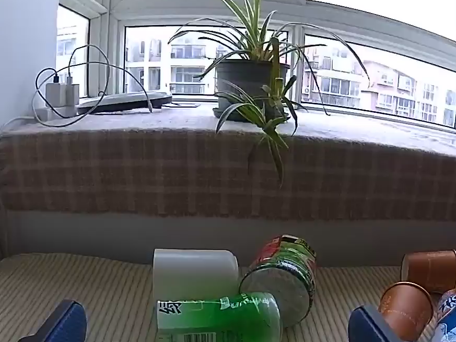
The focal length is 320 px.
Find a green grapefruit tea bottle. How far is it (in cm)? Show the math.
Pixel: (243, 323)
Opposite edges: (158, 331), (279, 322)
Size in the image = √((279 - 158)² + (331 - 322)²) = 121 px
True size ≈ 11.0 cm
Distance from the camera = focal length × true size / size in the image = 320 × 11.0 / 121 = 29.1 cm
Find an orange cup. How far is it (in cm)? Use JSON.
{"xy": [406, 305], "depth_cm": 29.2}
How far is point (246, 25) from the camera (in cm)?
51.2
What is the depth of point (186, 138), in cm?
44.4
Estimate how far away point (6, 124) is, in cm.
47.5
